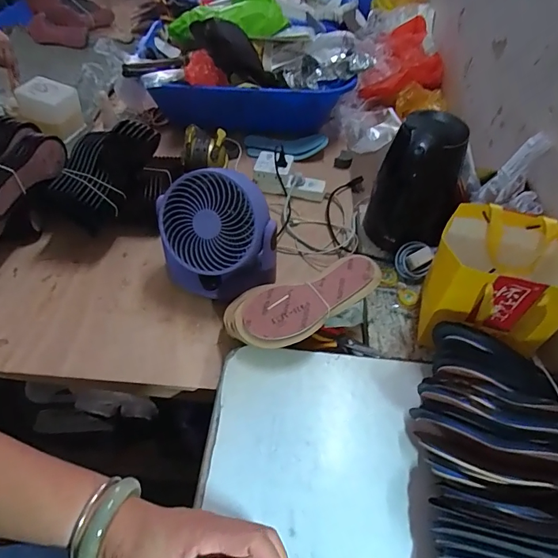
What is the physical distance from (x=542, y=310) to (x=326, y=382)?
1.060ft

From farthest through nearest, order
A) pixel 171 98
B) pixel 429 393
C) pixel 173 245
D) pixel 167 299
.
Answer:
pixel 171 98 → pixel 167 299 → pixel 173 245 → pixel 429 393

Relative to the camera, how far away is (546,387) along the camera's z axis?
500mm

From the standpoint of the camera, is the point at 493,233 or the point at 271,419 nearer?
the point at 271,419

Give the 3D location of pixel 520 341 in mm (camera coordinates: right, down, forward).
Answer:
(373, 96, 637)

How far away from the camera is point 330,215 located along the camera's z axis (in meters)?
0.971

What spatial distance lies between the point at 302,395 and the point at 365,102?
105.2 cm

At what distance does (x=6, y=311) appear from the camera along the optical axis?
747 mm

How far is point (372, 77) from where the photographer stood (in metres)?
1.323

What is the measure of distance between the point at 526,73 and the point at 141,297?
91.7 centimetres

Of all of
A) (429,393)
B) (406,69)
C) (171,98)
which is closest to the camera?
(429,393)

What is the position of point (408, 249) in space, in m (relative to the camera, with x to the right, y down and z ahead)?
(0.251, -0.057, 0.802)

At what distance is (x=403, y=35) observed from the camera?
1.415 m

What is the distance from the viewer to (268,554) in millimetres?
281

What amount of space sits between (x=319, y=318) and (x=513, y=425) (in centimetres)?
28.8

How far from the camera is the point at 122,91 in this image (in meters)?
1.085

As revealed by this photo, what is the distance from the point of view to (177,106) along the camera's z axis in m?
1.101

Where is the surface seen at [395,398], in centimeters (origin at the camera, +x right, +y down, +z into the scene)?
(17.6, 18.1, 62.4)

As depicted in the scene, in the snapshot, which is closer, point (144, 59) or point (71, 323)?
point (71, 323)

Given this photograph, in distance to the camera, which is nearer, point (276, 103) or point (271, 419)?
point (271, 419)

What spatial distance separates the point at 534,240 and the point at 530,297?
5.48 inches

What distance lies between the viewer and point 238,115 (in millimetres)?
1140

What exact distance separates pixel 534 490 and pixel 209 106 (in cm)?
104.9
